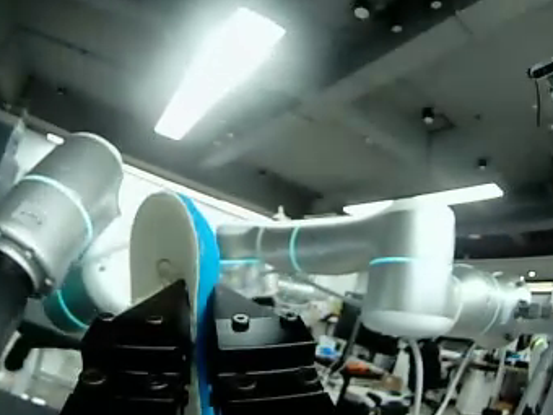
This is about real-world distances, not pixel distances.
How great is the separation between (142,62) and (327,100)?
178.9 cm

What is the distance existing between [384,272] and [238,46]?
164.8 centimetres

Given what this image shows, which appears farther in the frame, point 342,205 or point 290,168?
point 342,205

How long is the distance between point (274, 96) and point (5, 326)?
3142mm

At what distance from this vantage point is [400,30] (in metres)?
1.888

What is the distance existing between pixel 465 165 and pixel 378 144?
3.824ft

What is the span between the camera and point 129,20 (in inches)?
91.87

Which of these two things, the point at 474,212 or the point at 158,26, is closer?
the point at 158,26

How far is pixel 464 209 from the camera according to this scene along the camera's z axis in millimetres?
4191

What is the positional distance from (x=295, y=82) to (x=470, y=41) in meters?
1.559

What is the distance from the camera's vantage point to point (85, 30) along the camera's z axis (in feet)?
8.116

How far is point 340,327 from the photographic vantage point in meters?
2.239

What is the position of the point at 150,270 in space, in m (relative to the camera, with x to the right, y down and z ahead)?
(-0.048, 0.026, 0.126)

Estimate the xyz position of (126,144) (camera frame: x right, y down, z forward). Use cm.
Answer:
(-203.4, -84.9, 430.6)

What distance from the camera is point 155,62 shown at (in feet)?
9.443

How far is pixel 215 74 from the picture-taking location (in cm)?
197.8

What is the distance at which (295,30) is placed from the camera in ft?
7.452

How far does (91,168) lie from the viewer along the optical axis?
30.8 cm

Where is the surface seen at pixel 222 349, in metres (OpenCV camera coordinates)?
(-0.012, 0.036, 0.080)

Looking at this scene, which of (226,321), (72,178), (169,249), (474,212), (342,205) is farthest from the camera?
(342,205)

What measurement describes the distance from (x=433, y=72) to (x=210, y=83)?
1.727 m

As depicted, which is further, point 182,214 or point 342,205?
point 342,205

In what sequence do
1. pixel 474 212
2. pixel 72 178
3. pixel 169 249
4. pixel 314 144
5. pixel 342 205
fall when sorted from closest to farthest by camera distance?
pixel 169 249, pixel 72 178, pixel 314 144, pixel 474 212, pixel 342 205
